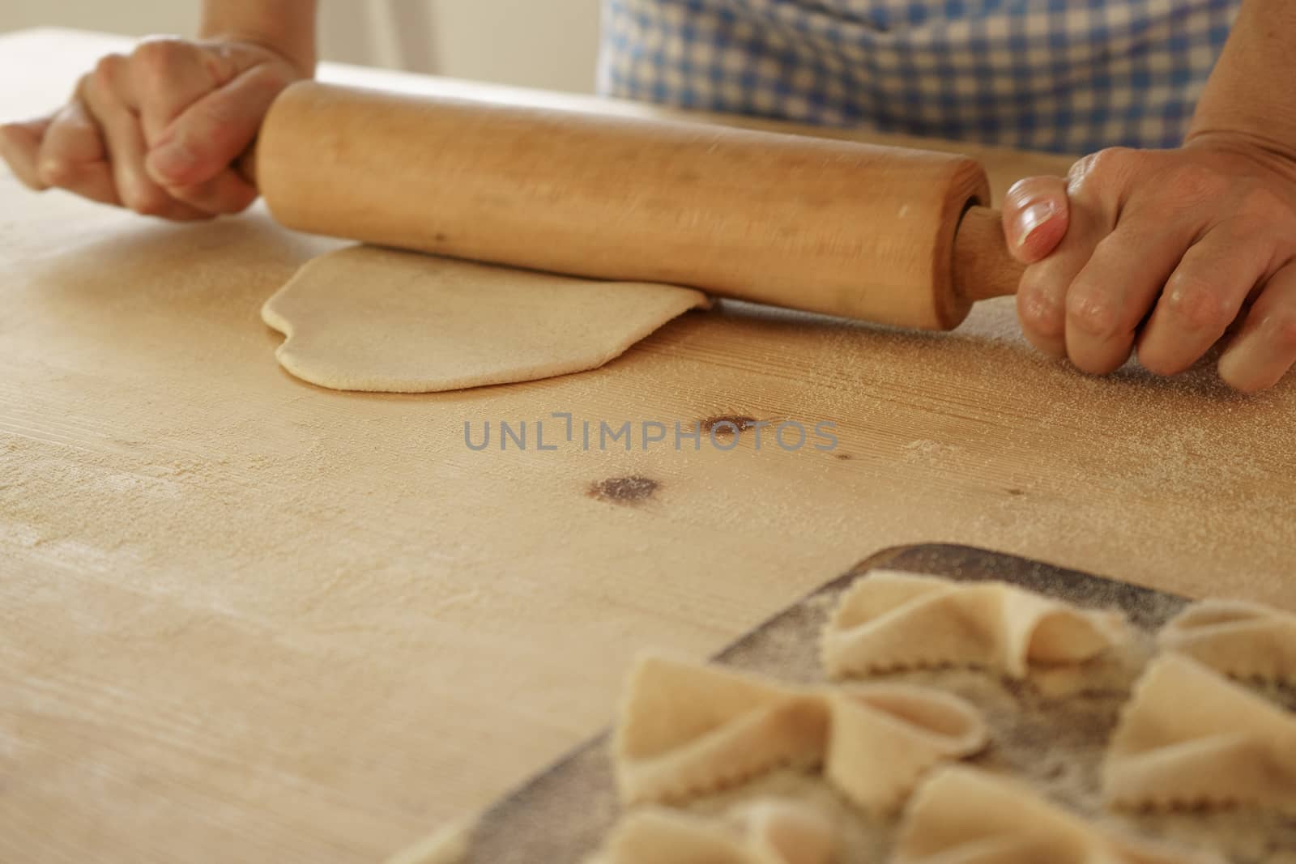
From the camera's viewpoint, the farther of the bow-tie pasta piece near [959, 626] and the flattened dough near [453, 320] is the flattened dough.
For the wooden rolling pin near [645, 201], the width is 52 millimeters.
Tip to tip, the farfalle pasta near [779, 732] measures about 83 millimeters.
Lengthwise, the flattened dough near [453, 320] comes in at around 144 millimeters.
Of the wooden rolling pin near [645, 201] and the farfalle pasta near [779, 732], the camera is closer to the farfalle pasta.
